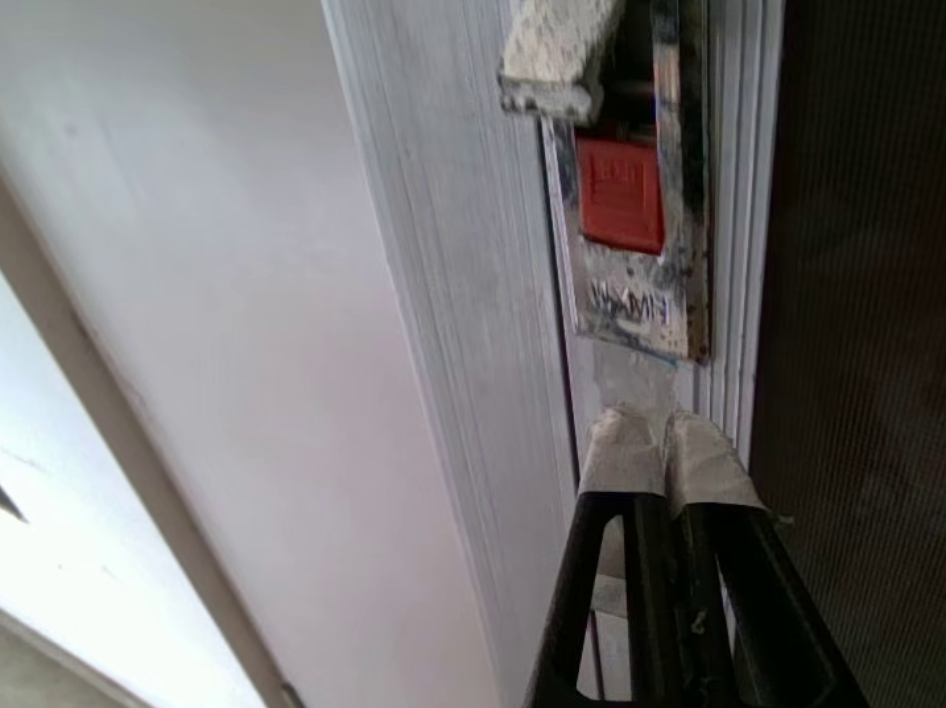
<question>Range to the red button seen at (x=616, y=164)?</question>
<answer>I'd say 13.2 centimetres.</answer>
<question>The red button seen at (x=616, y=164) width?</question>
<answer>roughly 1.3 centimetres</answer>
